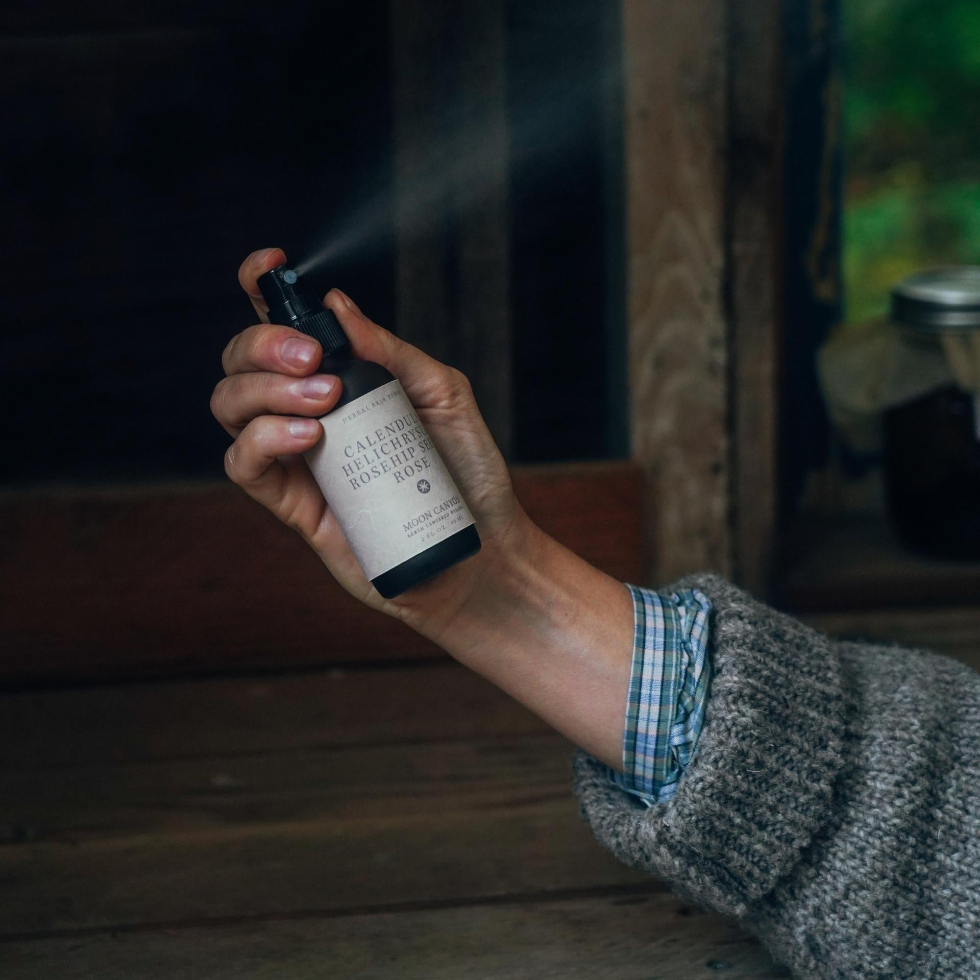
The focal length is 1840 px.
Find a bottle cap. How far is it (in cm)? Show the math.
Location: (300, 308)
Opposite edges: (265, 273), (342, 347)
Size in the image = √((342 - 265)² + (347 - 273)²) = 107 px
Real size ≈ 3.5 cm
Distance from the camera = focal length × real size / size in the image = 1840 × 3.5 / 107 = 60.2 cm
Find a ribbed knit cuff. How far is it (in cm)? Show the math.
Location: (736, 763)
Opposite edges: (680, 890), (798, 622)
Size in the image = √((798 - 680)² + (890 - 622)²) = 293 px
Real size ≈ 9.7 cm
Distance from the camera = focal length × real size / size in the image = 1840 × 9.7 / 293 = 60.9 cm
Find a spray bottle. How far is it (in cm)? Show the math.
Location: (376, 457)
Opposite edges: (285, 266), (432, 574)
Size in the image = √((432 - 285)² + (574 - 266)²) = 341 px
Real size ≈ 11.0 cm
Distance from the camera = focal length × real size / size in the image = 1840 × 11.0 / 341 = 59.4 cm
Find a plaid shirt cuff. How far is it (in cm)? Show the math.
Location: (663, 692)
Opposite edges: (650, 804), (677, 592)
Size in the image = √((677 - 650)² + (804 - 592)²) = 214 px
Real size ≈ 7.4 cm
Distance from the camera = focal length × real size / size in the image = 1840 × 7.4 / 214 = 63.6 cm
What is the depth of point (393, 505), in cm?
58.6
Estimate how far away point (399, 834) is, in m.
0.76
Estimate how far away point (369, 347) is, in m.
0.62
